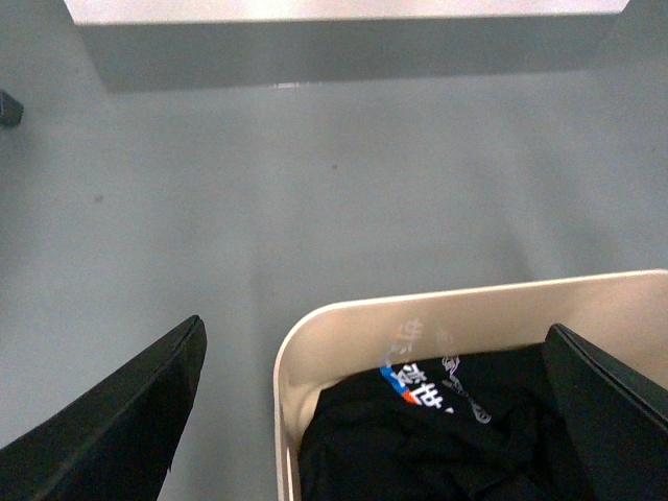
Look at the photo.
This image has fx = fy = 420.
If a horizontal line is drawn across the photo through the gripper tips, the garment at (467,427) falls below it.
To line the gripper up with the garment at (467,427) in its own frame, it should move 13.2 cm right and 30.9 cm down.
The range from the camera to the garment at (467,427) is 43.9 cm.
